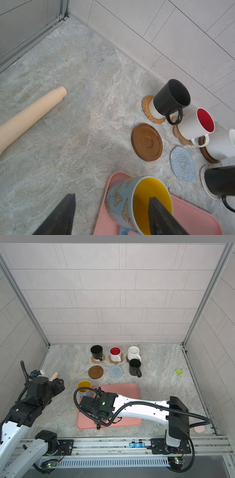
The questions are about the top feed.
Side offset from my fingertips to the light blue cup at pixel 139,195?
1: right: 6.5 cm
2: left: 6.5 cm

1: right: 6.5 cm

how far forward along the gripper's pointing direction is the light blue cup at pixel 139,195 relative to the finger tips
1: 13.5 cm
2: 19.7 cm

1: 13.5 cm

